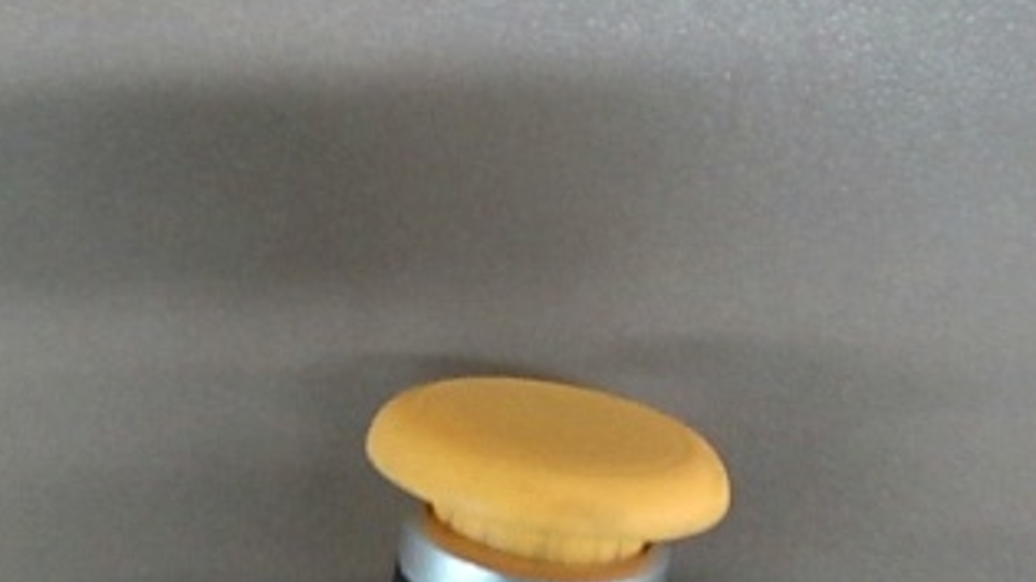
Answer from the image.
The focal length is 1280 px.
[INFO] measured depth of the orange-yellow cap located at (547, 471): 127 millimetres.
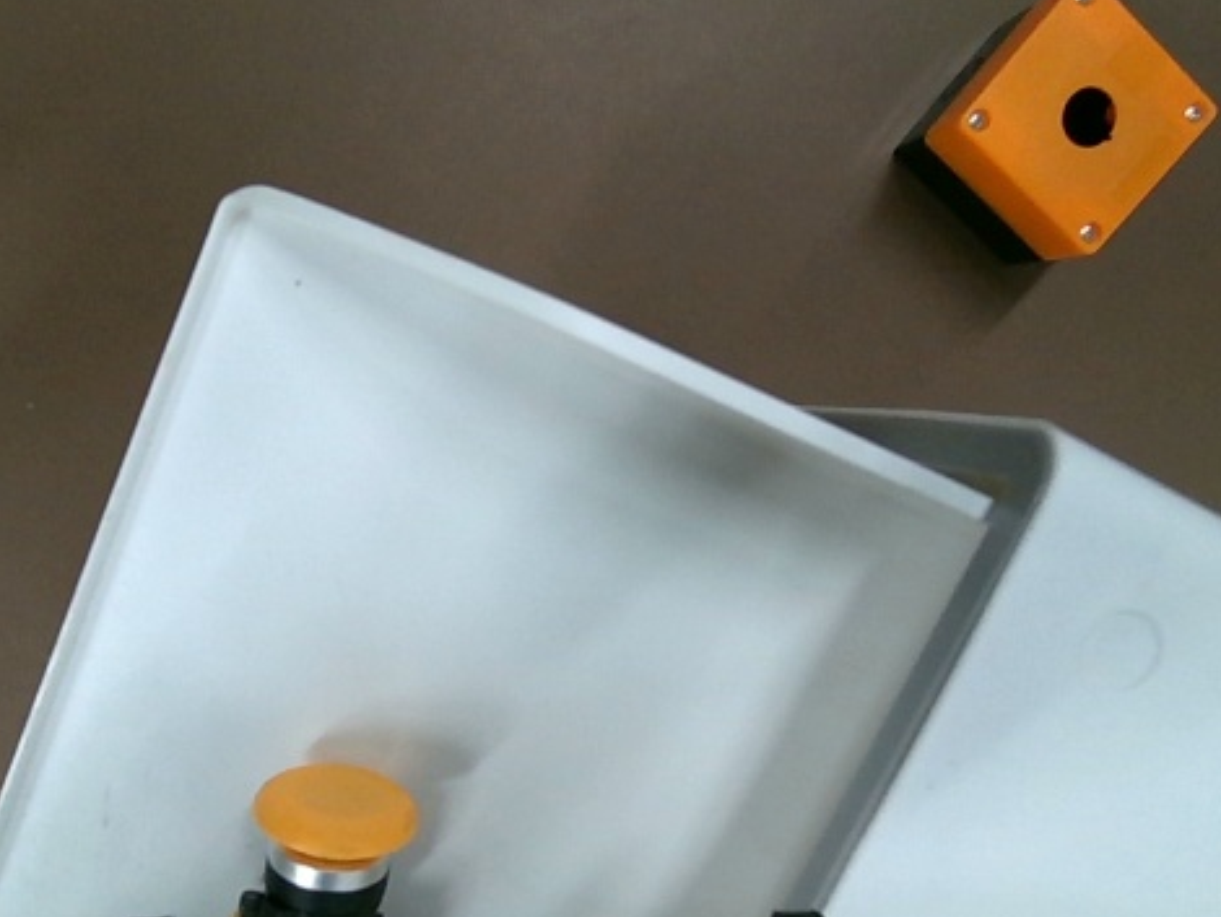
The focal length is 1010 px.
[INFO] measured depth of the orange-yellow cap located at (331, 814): 229 millimetres.
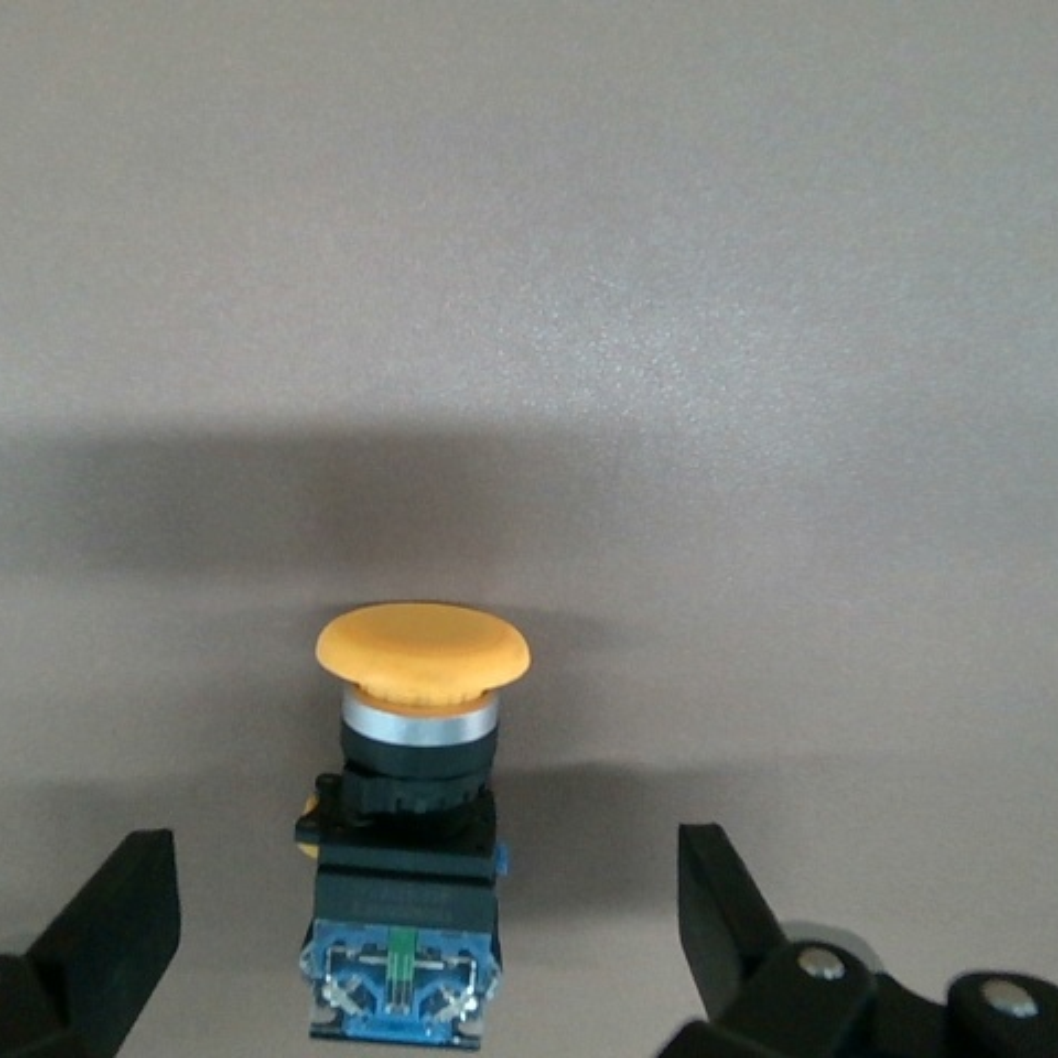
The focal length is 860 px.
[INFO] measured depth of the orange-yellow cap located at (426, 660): 157 millimetres.
